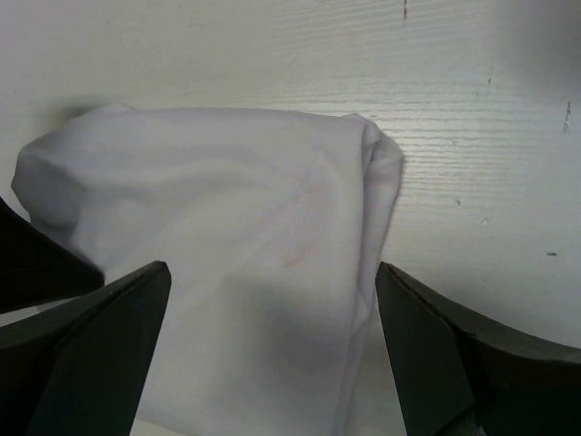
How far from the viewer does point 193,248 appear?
0.267 m

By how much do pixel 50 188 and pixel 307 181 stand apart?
7.75 inches

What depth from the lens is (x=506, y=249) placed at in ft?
0.668

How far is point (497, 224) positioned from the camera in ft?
0.673

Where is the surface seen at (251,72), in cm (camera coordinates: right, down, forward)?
(-2.5, -9.5, 25.5)

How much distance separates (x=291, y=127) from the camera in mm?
245

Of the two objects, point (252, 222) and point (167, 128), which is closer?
point (252, 222)

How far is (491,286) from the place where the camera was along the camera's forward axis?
206 mm

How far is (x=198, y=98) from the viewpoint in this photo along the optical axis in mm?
269

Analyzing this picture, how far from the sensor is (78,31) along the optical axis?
0.308 m

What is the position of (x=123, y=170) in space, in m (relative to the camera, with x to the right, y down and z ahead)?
(-0.120, -0.034, 0.277)

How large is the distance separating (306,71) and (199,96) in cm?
7.8

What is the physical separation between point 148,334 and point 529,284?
186mm

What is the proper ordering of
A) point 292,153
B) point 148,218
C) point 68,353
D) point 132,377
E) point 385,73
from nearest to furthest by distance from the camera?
point 68,353
point 132,377
point 385,73
point 292,153
point 148,218

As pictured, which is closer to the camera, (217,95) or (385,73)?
(385,73)

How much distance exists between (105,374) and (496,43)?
0.231m

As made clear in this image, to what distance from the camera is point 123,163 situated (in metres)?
0.278

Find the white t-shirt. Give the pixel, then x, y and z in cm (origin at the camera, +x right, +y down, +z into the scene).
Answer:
[219, 214], at (-4.8, -0.2, 26.3)
